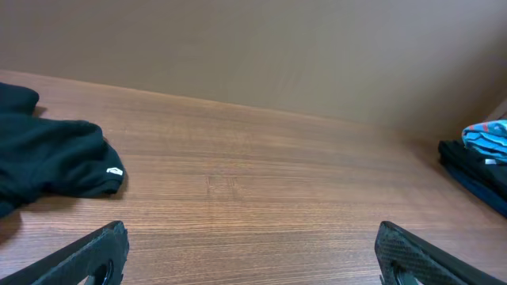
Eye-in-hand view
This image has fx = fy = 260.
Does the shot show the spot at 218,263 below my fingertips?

yes

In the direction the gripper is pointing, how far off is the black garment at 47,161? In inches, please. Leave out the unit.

6.5

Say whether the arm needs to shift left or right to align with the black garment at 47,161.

left

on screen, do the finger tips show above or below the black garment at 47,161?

below

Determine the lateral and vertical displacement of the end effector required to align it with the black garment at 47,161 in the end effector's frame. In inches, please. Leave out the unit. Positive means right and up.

(-8.7, -2.6)

